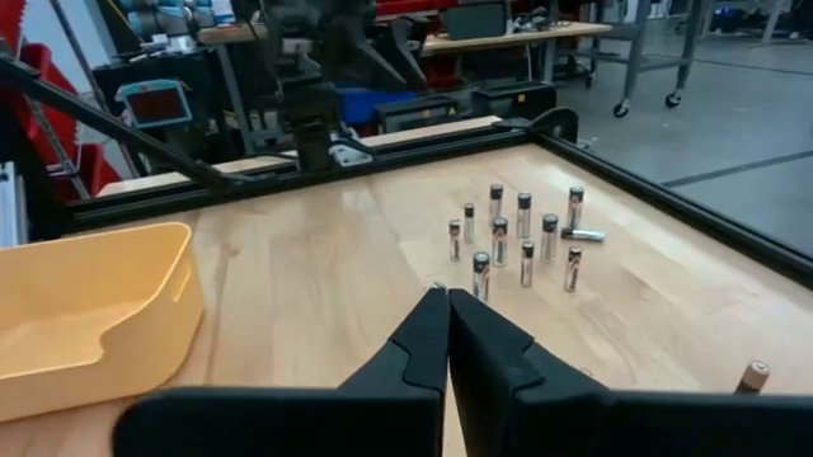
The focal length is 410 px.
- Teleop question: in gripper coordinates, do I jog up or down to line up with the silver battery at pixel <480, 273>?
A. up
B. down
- B.
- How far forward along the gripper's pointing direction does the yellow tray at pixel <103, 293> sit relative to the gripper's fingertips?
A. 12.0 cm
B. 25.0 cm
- B.
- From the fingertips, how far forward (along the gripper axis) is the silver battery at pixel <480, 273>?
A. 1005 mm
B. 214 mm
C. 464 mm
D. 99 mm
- B.
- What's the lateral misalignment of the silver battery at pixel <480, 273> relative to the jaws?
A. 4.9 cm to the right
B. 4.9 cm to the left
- A.
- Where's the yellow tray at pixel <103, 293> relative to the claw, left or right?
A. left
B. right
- A.
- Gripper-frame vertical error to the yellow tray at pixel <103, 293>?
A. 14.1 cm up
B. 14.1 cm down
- B.
